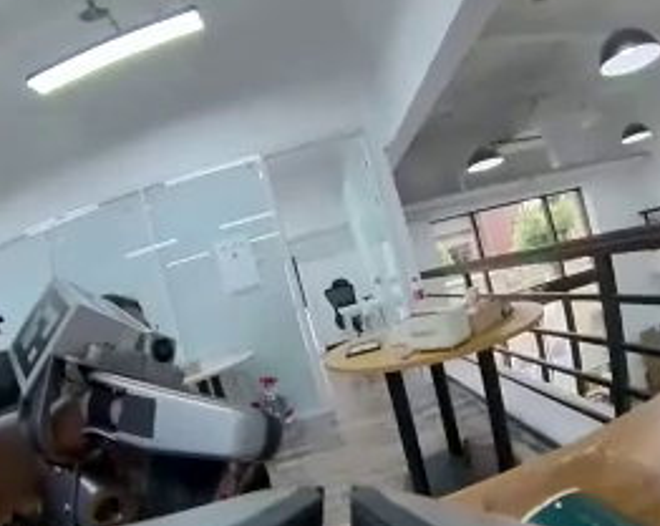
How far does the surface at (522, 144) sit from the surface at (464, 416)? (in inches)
Approximately 188.7 inches
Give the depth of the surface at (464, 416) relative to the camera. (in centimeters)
Approximately 240.6 centimeters
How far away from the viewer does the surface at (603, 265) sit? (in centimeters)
Approximately 126.2 centimeters
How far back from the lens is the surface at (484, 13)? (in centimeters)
Approximately 173.5 centimeters
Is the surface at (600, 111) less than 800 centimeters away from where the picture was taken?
Yes
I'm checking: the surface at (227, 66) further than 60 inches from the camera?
Yes
